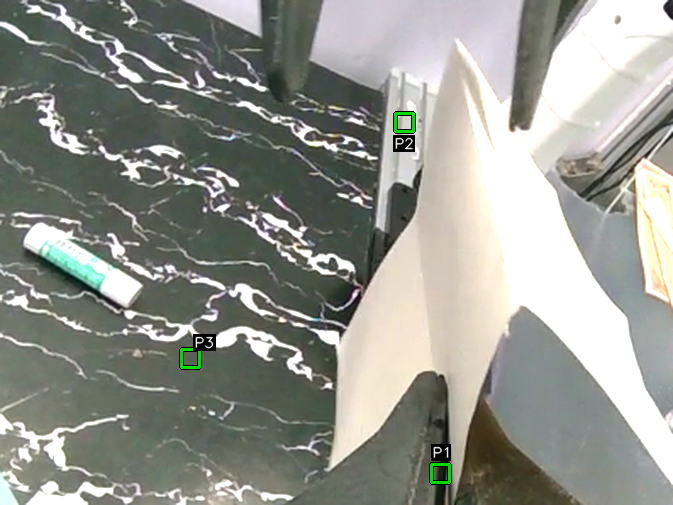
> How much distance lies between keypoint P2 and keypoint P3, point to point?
406 mm
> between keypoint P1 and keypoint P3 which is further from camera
keypoint P3
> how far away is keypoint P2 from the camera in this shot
837 mm
